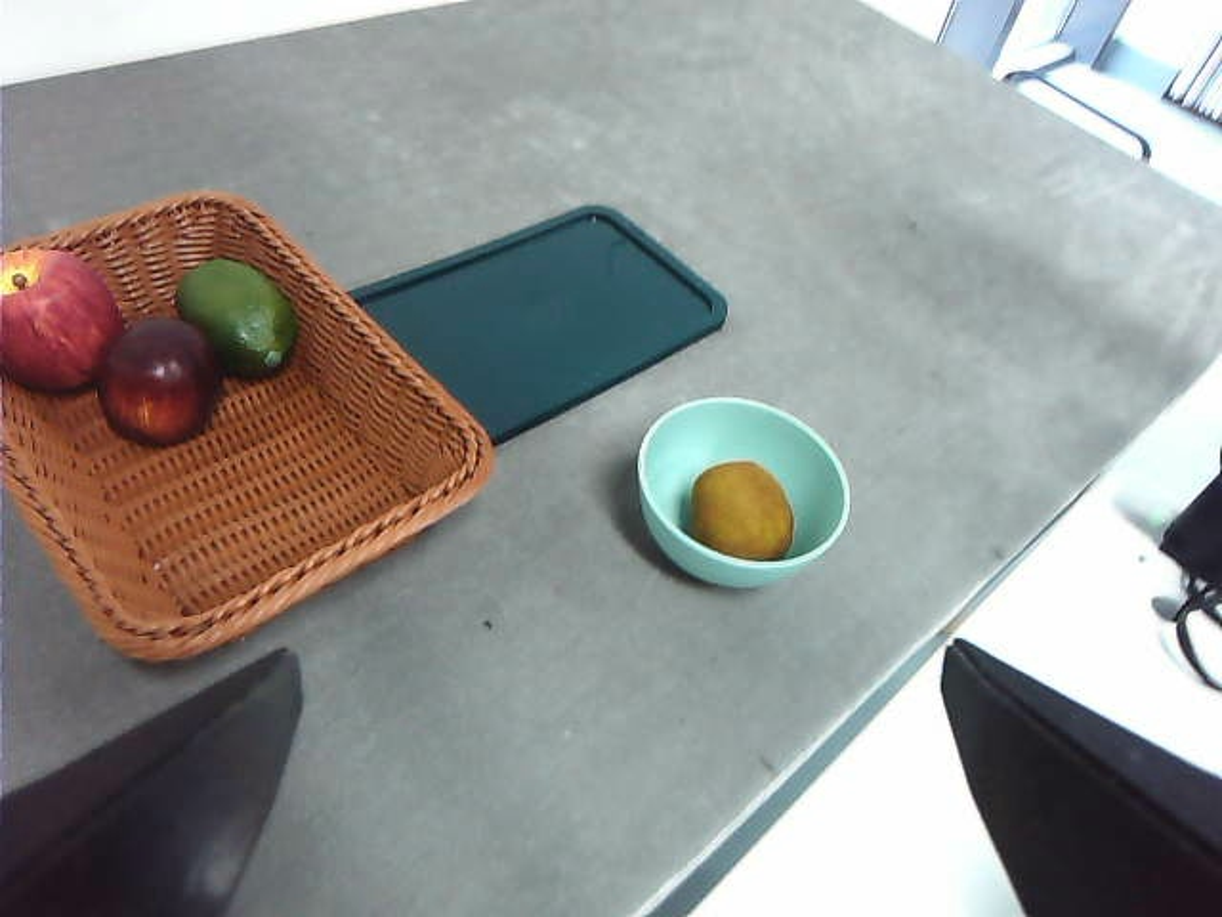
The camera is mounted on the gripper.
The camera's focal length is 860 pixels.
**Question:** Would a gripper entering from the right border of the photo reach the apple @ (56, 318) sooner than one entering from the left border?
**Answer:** no

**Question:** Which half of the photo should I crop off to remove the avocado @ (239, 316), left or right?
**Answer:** left

